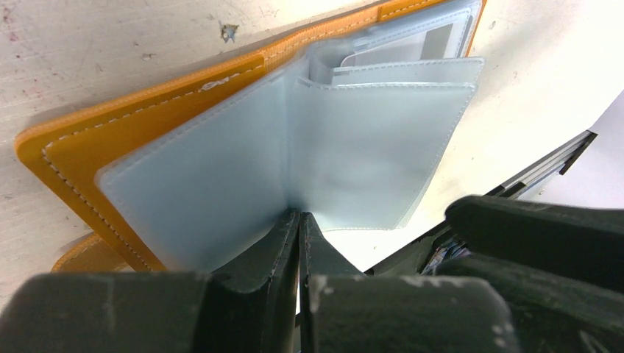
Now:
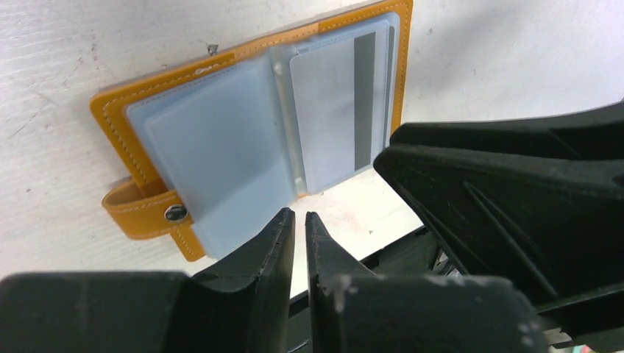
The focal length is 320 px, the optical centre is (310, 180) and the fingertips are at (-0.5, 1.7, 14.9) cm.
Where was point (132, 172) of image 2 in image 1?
[97, 229]
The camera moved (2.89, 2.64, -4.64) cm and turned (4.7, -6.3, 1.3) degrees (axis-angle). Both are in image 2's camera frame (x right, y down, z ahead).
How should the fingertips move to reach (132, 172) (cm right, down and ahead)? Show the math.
Same point in image 1: (97, 229)
Lens distortion: small
With the camera's turn undone = (97, 229) rotated by (-4.7, 6.3, -1.3) degrees = (143, 257)
Parallax in y = 257 - 172 = 85 px
Pixels from centre = 257 - 180 = 77 px
Depth = (focal length · move down - pixels from centre · move ahead) / parallax = (320 · 2.64 - 77 · (-4.64)) / 85 = (844.8 - (-357.28)) / 85 = 1202.08 / 85 = 14.1 cm
Right of the camera = (x - centre x) · depth / focal length = (132 - 310) · 14.1 / 320 = -7.8 cm
Down from the camera = (y - centre y) · depth / focal length = (172 - 180) · 14.1 / 320 = -0.4 cm
From the fingertips = (right, down, depth) - fingertips = (-7.8, -0.4, 14.1) - (-0.5, 1.7, 14.9) = (-7.3, -2.1, -0.8) cm
Is that point where the fingertips would close? no
